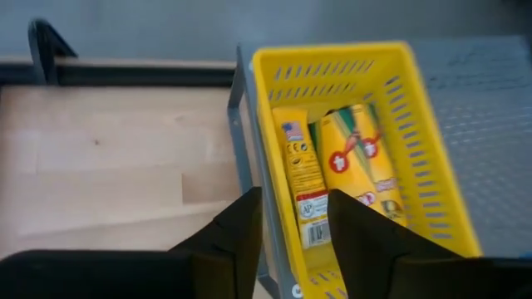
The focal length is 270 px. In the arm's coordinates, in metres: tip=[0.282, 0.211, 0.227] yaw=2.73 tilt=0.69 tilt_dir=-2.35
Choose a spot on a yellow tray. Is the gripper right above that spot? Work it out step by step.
Yellow tray: pixel (379, 62)
Where the gripper would land: (221, 221)
Error right in the image ≈ 0.099 m
Error up in the image ≈ 0.118 m
Image right, in the arm's axes = (cos(yaw), sin(yaw)) = (cos(2.73), sin(2.73)) = (-0.916, 0.400)
Image up, in the arm's axes = (-sin(yaw), cos(yaw)) = (-0.400, -0.916)
Move = error right × image right + error up × image up = 0.099 × (-0.916, 0.400) + 0.118 × (-0.400, -0.916) = (-0.138, -0.068) m
Goal = tip + move = (0.282, 0.211) + (-0.138, -0.068) = (0.144, 0.143) m
Length of the move = √((-0.138)² + (-0.068)²) = 0.154 m
Lined up (within 0.02 m)? 0.154 ≥ 0.02, so no
